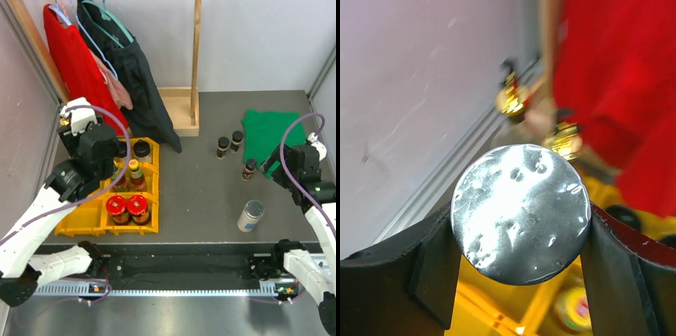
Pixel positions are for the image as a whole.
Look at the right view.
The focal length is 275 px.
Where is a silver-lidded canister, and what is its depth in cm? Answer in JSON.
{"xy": [520, 213], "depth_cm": 10.6}
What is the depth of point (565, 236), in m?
0.10
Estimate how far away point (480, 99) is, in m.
0.64
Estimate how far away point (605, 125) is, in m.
0.34
